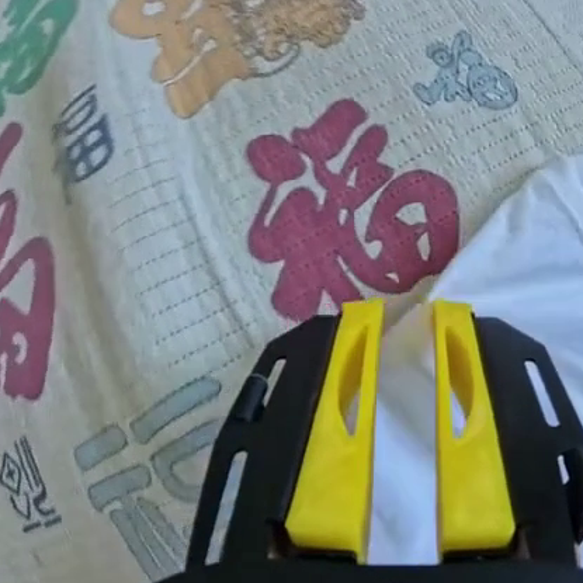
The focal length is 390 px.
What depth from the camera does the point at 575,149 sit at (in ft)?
0.67

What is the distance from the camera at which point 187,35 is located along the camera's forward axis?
0.832 feet

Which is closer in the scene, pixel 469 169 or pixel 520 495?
pixel 520 495

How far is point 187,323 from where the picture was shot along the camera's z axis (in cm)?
22.1

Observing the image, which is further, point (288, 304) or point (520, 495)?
point (288, 304)

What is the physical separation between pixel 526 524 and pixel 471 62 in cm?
26.9

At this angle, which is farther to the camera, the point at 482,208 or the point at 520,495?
the point at 482,208

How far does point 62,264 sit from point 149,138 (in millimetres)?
97

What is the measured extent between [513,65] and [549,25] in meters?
0.06

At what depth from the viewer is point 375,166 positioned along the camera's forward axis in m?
0.22

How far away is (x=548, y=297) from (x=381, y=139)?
0.14m

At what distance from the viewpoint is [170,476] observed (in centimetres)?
21.6

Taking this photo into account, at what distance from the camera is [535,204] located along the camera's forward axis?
8.06 inches

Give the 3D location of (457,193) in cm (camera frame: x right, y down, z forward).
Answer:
(9.6, -6.0, 21.6)

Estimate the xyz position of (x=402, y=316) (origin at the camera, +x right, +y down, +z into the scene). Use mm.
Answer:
(61, 14, 211)

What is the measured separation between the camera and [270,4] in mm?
246

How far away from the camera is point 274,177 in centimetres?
23.1

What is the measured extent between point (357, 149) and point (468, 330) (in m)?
0.16

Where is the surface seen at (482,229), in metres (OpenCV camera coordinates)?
(0.111, -0.038, 0.212)

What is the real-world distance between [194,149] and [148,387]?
0.465 feet

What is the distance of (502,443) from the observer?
6.7cm
